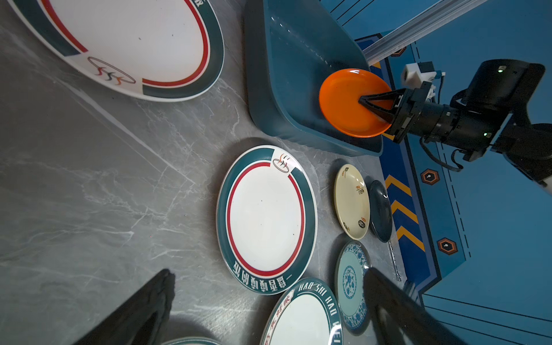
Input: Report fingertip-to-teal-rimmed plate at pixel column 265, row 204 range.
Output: 182 millimetres
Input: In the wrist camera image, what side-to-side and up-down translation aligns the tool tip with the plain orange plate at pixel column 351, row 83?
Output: right by 178 millimetres / up by 57 millimetres
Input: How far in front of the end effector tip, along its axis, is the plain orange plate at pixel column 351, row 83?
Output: 372 millimetres
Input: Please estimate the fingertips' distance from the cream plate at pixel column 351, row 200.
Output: 409 millimetres
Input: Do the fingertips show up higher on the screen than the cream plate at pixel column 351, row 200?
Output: no
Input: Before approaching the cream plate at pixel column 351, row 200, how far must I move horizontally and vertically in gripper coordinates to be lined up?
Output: right by 199 millimetres / down by 177 millimetres
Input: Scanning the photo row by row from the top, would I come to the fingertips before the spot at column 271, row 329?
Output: yes
